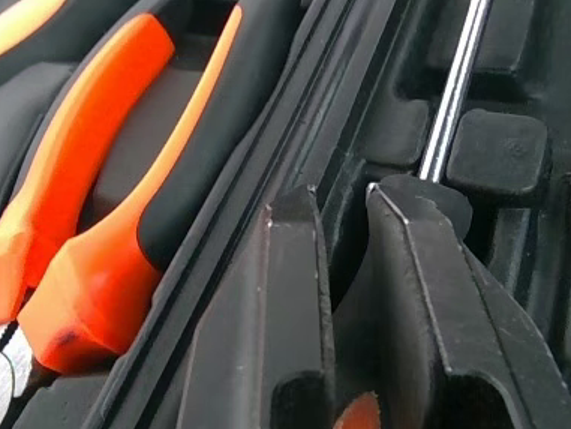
Operator: Between the slim screwdriver at (468, 62) and point (432, 218), which is further from where the shot was taken?
Robot: The slim screwdriver at (468, 62)
Operator: how far is it the slim screwdriver at (468, 62) to point (466, 170)
No need to be exact. Don't use digits.
Robot: Three centimetres
Operator: please estimate depth for point (105, 291)
No need to be exact. Don't use digits.
Robot: Ten centimetres
